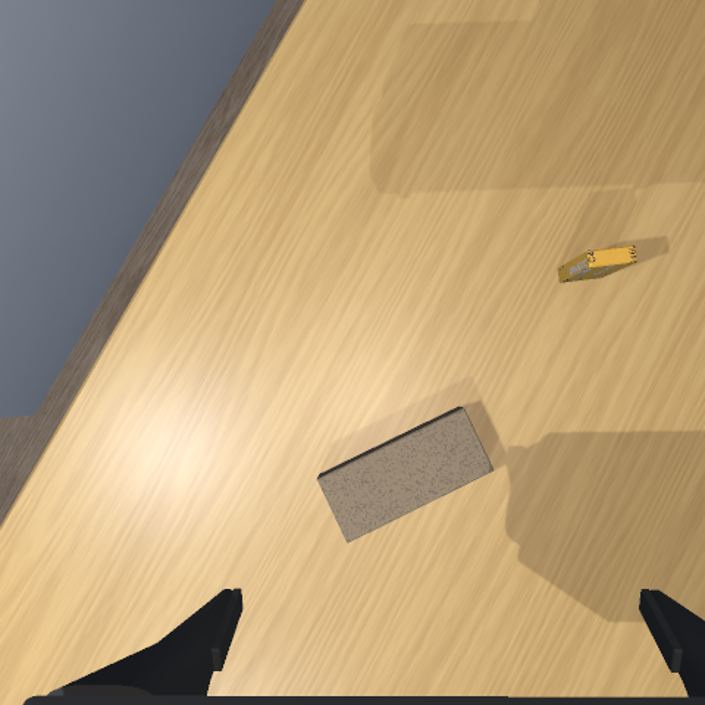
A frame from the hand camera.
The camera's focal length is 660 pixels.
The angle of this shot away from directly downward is 3°.
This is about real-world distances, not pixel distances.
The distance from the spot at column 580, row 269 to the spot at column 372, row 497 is 16 cm.
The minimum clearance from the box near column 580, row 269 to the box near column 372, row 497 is 9 cm.
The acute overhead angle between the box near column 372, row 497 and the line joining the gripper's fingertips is 25°.
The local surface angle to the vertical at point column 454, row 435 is 90°.
